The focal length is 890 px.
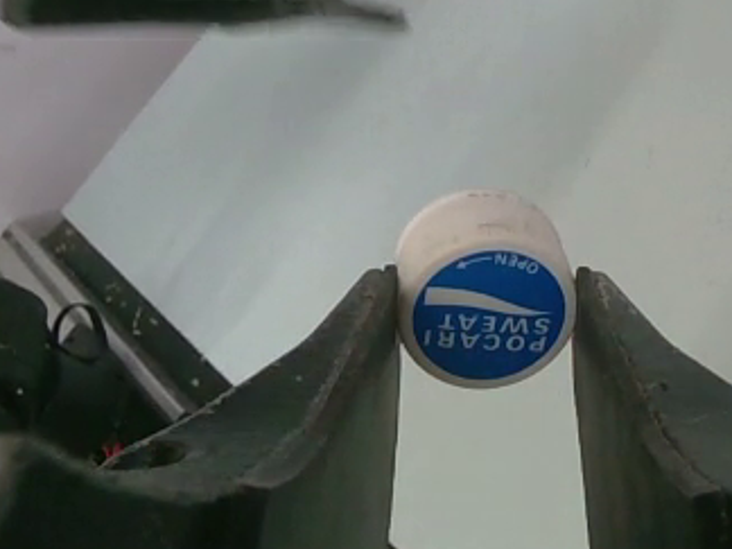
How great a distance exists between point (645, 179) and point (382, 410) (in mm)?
422

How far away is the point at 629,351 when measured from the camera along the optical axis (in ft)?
0.333

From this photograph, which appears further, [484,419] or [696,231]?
[484,419]

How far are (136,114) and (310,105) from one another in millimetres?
278

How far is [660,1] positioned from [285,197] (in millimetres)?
301

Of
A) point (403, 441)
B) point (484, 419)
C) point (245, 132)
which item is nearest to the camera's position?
point (403, 441)

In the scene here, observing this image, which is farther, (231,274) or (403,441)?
(231,274)

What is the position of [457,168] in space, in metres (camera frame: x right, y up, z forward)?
(0.060, 0.069, 0.570)

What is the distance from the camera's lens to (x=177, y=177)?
0.763 m

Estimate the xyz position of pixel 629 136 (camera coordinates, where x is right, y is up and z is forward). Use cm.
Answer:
(15.3, 8.0, 49.6)

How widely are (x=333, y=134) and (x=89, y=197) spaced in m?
0.284

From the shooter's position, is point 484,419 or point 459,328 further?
point 484,419

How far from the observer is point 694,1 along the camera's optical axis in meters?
0.509

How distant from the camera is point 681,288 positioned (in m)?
0.437

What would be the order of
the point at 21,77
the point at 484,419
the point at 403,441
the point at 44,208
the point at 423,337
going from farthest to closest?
the point at 44,208 > the point at 21,77 > the point at 484,419 > the point at 423,337 > the point at 403,441

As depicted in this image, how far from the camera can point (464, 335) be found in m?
0.137

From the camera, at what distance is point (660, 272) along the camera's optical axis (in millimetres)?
447

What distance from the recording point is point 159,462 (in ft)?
0.258

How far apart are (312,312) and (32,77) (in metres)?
0.418

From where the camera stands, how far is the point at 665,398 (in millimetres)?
89

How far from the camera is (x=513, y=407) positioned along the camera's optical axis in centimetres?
46.8

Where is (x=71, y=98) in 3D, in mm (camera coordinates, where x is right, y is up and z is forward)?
(-275, 167, 864)
